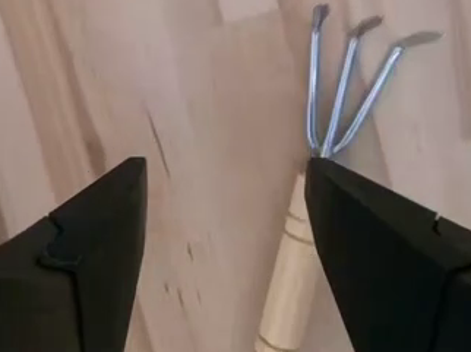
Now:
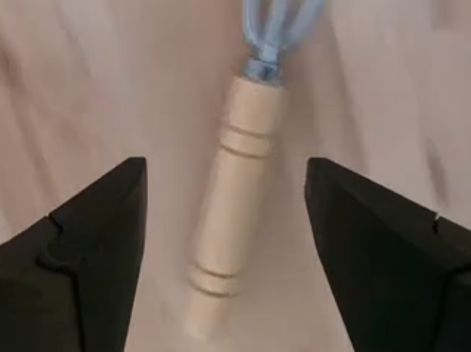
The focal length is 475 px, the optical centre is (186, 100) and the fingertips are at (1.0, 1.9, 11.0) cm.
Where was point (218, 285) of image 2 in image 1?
out of view
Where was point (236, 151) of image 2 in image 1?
[298, 238]
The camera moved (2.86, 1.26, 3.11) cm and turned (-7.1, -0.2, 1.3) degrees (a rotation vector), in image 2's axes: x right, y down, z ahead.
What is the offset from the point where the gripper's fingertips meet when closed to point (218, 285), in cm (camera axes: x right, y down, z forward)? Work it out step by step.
Match in image 1: out of view, so can't triangulate
Depth ≈ 16.7 cm
Right of the camera = (x - centre x) * depth / focal length = (218 - 186) * 16.7 / 475 = 1.1 cm
Down from the camera = (y - centre y) * depth / focal length = (285 - 100) * 16.7 / 475 = 6.5 cm
From the fingertips = (right, down, depth) - fingertips = (1.1, 6.5, 16.7) - (1.0, 1.9, 11.0) = (0.1, 4.6, 5.7) cm
Is that point where the fingertips would close? no
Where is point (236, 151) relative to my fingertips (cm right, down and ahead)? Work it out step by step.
Match in image 1: (298, 238)
Lens distortion: small
Without the rotation = (298, 238) rotated by (7.1, 0.2, -1.3) degrees = (299, 174)
Shift in x = 299 - 236 = 63 px
Pixels from centre = 299 - 186 = 113 px
Depth = (focal length * move right - pixels from centre * move ahead) / shift = (475 * 2.86 - 113 * 3.11) / 63 = (1358.5 - 351.43) / 63 = 1007.07 / 63 = 16.0 cm
Right of the camera = (x - centre x) * depth / focal length = (236 - 186) * 16.0 / 475 = 1.7 cm
Down from the camera = (y - centre y) * depth / focal length = (151 - 100) * 16.0 / 475 = 1.7 cm
From the fingertips = (right, down, depth) - fingertips = (1.7, 1.7, 16.0) - (1.0, 1.9, 11.0) = (0.7, -0.2, 5.0) cm
Is that point where the fingertips would close? no
